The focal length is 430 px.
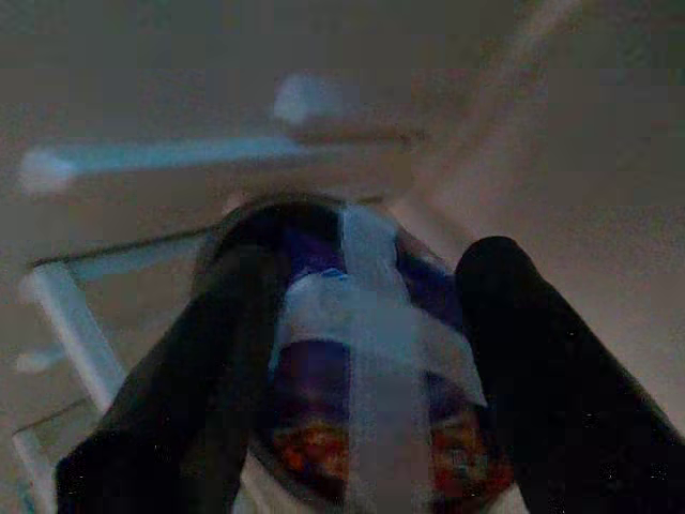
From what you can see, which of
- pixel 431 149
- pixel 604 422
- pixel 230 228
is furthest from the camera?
pixel 431 149

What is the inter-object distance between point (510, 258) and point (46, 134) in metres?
0.117

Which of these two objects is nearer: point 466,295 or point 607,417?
point 607,417

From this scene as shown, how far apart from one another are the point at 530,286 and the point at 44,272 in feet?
0.508

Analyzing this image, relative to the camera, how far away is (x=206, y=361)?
0.205 ft

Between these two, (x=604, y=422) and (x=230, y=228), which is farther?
(x=230, y=228)

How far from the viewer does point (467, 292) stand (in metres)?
0.094

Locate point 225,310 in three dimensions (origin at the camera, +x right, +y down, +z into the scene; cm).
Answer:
(-1.9, 1.0, 7.1)

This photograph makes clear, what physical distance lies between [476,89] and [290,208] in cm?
13.1

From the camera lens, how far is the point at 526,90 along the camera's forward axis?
0.244 metres

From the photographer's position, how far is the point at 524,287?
0.262ft

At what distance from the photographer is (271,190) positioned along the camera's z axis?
0.198 meters

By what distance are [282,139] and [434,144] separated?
12.7 centimetres

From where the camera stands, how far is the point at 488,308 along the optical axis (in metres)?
0.083

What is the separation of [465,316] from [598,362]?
0.107 ft

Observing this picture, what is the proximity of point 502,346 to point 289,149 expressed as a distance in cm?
13.2

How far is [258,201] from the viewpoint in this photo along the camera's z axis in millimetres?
185

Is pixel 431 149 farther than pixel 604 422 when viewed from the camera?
Yes

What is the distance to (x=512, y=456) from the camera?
6.8 centimetres

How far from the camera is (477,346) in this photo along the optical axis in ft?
0.278

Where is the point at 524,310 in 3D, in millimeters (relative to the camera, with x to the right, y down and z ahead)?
(32, 10, 74)

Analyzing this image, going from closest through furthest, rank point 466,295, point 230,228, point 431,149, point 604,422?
point 604,422, point 466,295, point 230,228, point 431,149

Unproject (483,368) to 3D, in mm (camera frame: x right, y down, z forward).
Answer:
(27, 22, 81)
